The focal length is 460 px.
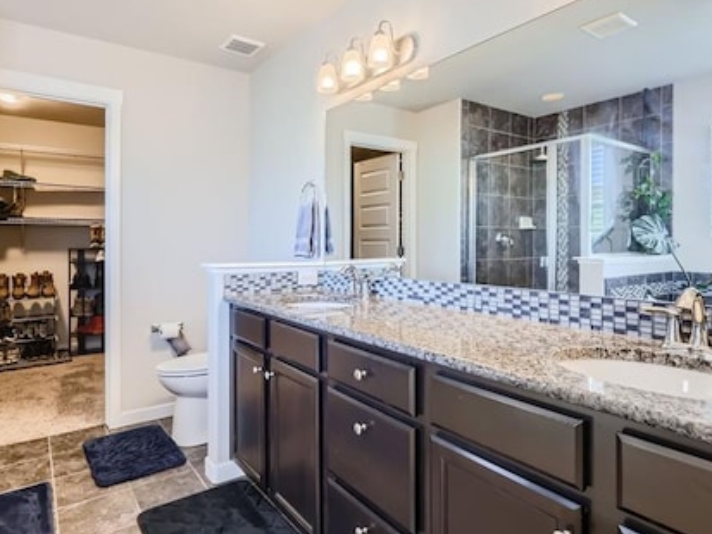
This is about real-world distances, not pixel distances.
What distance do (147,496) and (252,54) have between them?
2.70 meters

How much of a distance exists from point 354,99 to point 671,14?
1.40 metres

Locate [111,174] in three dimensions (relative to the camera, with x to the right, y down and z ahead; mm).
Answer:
(-1582, -596, 2813)

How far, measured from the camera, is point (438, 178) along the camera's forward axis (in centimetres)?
205

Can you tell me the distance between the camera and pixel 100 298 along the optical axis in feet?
15.2

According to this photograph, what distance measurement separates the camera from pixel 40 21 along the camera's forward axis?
2.49 meters

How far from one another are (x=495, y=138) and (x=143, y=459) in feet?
7.90

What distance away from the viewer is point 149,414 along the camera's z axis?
9.92ft

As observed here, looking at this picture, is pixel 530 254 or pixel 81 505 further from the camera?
pixel 81 505

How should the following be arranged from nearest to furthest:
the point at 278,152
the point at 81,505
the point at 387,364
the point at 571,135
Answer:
the point at 387,364 < the point at 571,135 < the point at 81,505 < the point at 278,152

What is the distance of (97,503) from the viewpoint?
2.05 metres

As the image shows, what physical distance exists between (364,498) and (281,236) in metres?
1.90

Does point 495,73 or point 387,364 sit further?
point 495,73

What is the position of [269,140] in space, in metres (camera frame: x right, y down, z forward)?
(-0.62, -0.90, 3.13)

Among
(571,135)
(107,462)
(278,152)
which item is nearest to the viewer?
(571,135)

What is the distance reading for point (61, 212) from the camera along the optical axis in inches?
178

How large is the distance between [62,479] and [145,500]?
521 mm

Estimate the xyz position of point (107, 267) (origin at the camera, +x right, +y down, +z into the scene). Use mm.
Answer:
(-1612, 3, 2853)

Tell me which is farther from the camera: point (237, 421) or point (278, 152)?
point (278, 152)

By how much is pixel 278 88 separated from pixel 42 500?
265 centimetres

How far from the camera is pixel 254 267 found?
232cm

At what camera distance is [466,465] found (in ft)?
3.70

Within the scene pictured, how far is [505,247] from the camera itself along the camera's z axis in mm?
1793
